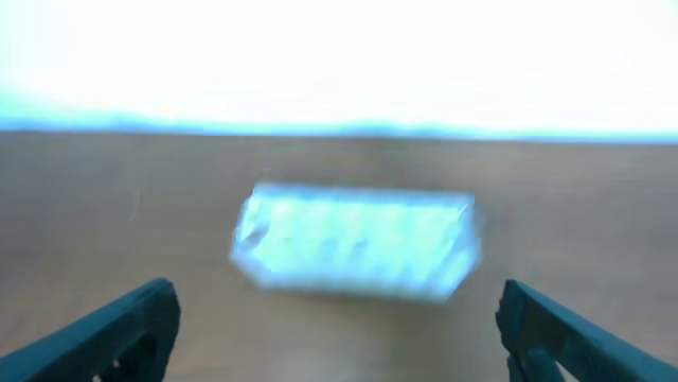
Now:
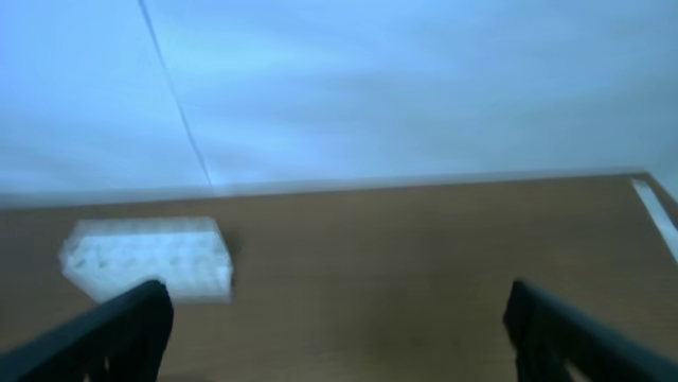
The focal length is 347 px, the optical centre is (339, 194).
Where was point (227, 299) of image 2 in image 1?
[456, 302]
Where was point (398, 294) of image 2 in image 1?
out of view
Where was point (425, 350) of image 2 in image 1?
out of view
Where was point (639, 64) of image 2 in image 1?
out of view
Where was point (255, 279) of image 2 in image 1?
[494, 275]
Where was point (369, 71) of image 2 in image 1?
out of view
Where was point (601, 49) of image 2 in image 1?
out of view
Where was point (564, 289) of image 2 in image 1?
out of view
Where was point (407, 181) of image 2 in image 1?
out of view
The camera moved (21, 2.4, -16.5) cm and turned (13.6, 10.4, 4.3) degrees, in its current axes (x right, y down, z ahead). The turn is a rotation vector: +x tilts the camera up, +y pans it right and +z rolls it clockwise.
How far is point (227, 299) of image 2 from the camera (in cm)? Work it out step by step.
Same point in image 1: (456, 302)
Lens distortion: small
Without the rotation = (456, 302) rotated by (-13.6, -10.4, -4.3) degrees = (409, 386)
Disparity in x = 409 - 227 = 182 px
Pixels from centre = 409 - 339 = 70 px
Depth = (focal length * move right - pixels from centre * move ahead) / disparity = (347 * 21 - 70 * (-16.5)) / 182 = (7287 - (-1155)) / 182 = 8442 / 182 = 46.4 cm
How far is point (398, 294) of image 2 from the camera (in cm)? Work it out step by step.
Same point in image 1: out of view, so can't triangulate
Depth ~ 46.7 cm
